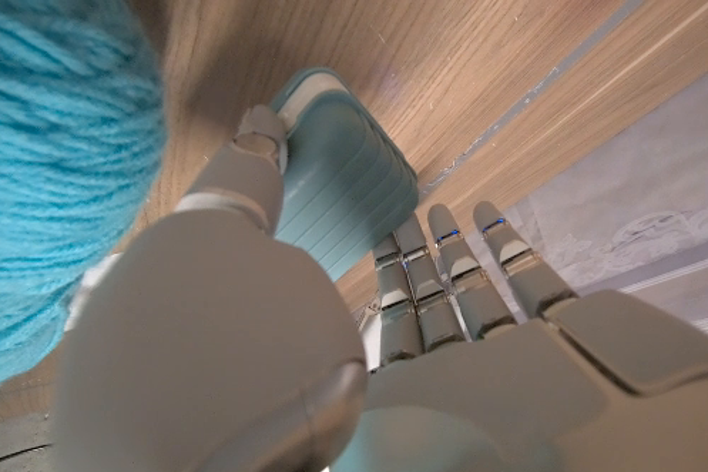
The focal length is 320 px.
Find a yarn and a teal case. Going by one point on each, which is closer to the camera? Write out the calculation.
Yarn: pixel (59, 121), depth: about 8.8 cm
Teal case: pixel (349, 180), depth: about 12.1 cm
Depths: 8.8 < 12.1
Closer to the camera: yarn
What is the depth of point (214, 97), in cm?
19.5
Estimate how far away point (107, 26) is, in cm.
9.6
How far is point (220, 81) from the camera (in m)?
0.188
